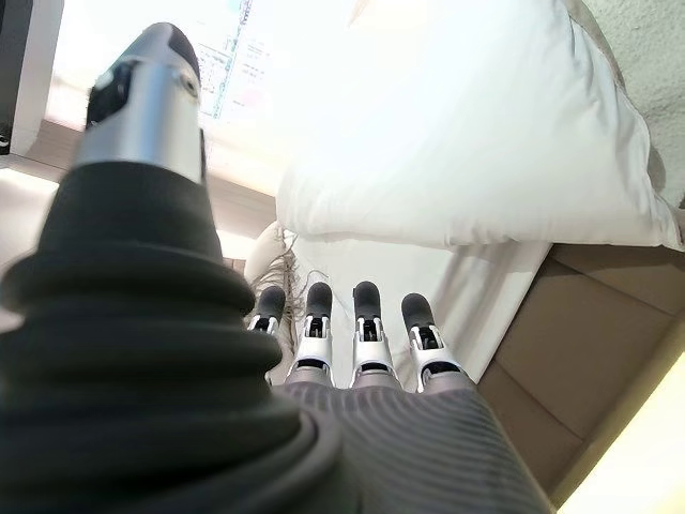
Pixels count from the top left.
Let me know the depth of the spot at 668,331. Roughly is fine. Approximately 0.43 m.
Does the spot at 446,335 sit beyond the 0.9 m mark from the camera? No.
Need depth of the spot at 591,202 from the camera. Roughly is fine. Approximately 0.41 m.
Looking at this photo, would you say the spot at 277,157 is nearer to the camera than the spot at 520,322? No.
